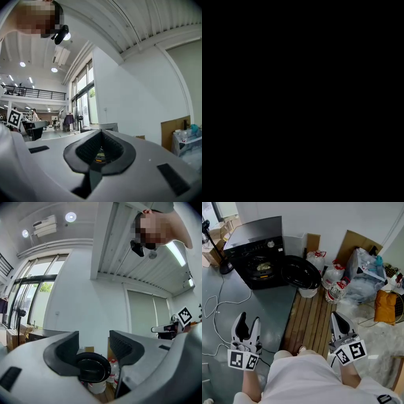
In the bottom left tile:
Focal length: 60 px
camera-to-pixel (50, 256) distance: 2.34 m
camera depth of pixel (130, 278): 2.13 m
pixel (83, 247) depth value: 2.48 m
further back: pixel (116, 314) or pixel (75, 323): pixel (116, 314)
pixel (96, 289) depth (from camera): 1.75 m
